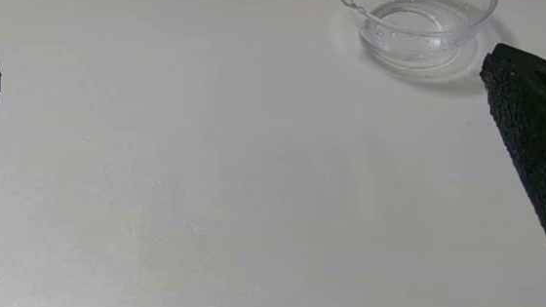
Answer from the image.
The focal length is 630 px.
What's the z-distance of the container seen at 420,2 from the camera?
I'd estimate 43.0 centimetres.

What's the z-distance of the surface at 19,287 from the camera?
I'd estimate 29.5 centimetres.

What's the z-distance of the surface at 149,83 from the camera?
I'd estimate 37.9 centimetres.

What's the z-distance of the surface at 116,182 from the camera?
I'd estimate 33.5 centimetres.

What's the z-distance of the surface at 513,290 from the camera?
I'd estimate 30.7 centimetres.

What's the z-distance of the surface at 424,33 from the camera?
I'd estimate 39.5 centimetres.

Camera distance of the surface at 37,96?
36.9 centimetres, roughly.

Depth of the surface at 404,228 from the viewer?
It's about 32.5 centimetres away.

